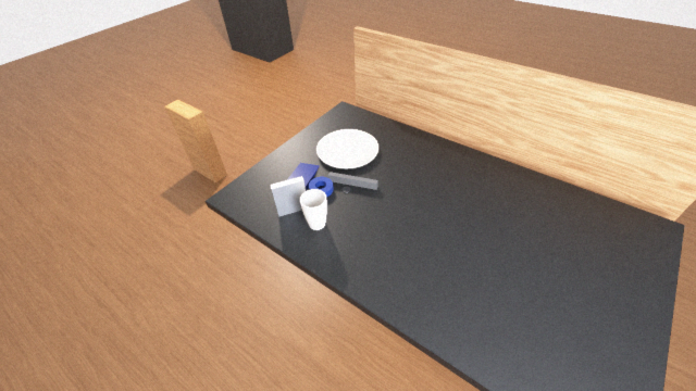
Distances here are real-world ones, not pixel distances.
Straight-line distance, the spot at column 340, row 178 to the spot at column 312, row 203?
143 millimetres
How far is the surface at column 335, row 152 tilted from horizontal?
0°
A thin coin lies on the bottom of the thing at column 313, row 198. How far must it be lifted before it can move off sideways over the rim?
90 millimetres
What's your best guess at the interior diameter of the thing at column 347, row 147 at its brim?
186 millimetres
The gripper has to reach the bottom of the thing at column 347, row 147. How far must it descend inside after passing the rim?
12 millimetres
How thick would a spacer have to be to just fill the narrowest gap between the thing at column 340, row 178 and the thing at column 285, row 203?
105 millimetres
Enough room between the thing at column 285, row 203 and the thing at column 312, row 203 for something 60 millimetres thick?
Nope
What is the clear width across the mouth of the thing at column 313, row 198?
57 millimetres
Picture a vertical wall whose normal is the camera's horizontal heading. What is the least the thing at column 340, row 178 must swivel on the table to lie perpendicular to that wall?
71°
